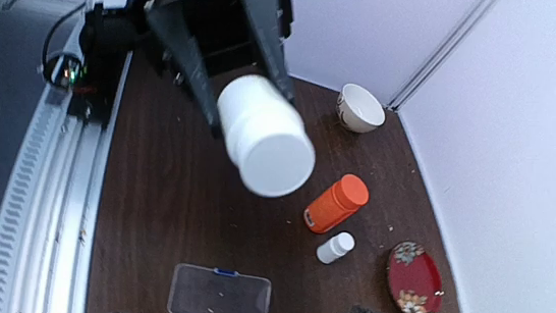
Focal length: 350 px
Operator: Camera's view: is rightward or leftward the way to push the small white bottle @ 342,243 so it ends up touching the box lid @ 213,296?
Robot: Leftward
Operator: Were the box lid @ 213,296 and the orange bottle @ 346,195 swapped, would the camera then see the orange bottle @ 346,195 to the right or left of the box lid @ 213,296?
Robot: Left
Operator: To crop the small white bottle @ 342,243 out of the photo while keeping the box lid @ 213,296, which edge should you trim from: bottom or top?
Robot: Top
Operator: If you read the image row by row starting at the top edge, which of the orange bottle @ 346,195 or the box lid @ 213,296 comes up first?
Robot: The orange bottle
